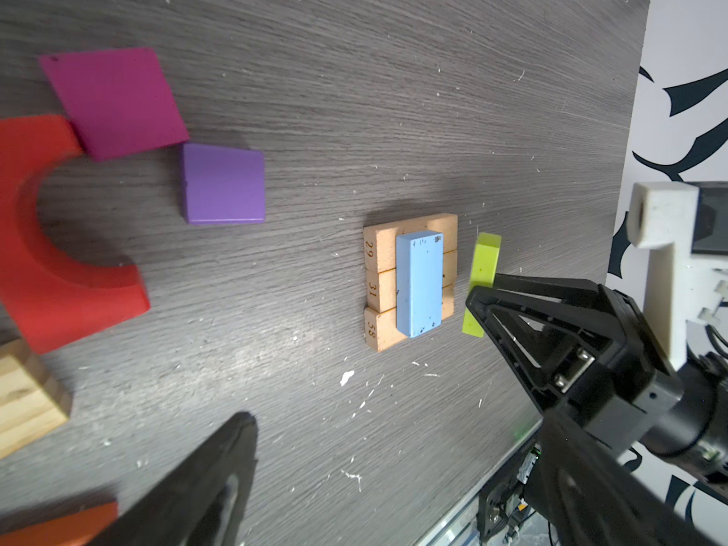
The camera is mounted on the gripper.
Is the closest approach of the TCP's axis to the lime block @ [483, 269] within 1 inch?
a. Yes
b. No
b.
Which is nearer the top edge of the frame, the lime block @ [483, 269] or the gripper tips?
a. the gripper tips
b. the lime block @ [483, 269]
b.
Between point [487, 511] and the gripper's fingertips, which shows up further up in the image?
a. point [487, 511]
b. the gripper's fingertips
b.
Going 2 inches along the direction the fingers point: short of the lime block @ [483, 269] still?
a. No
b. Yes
b.
